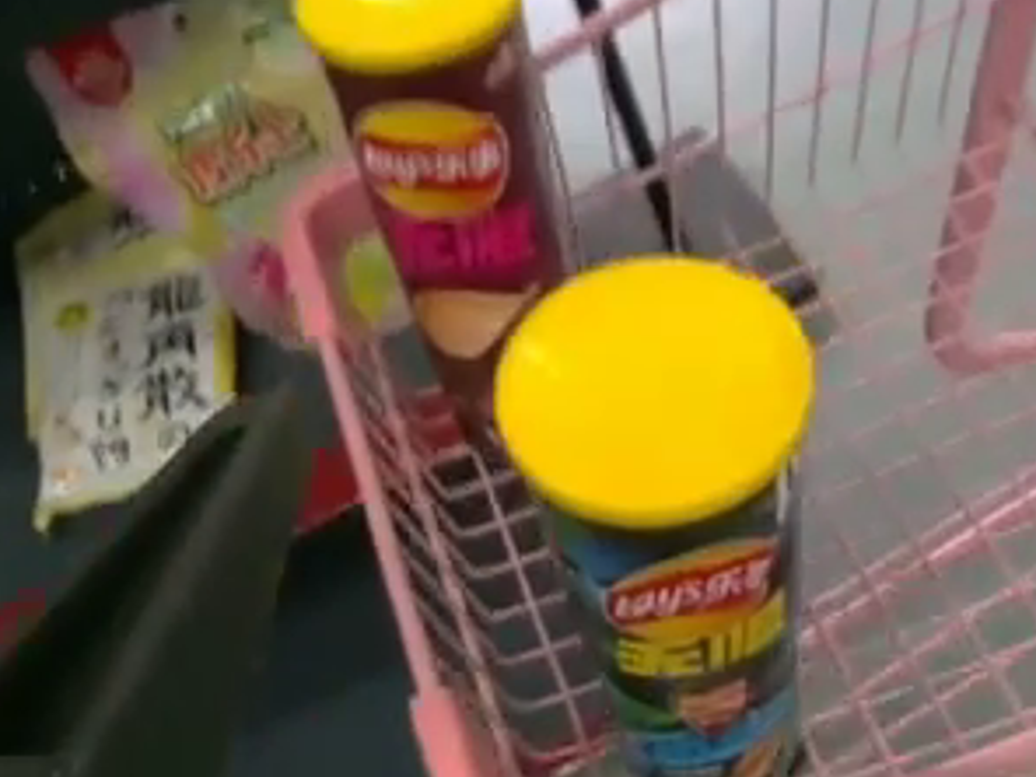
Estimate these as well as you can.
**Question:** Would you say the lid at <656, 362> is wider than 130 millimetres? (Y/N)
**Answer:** N.

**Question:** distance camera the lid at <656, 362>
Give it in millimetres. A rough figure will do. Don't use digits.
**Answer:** Two hundred forty millimetres.

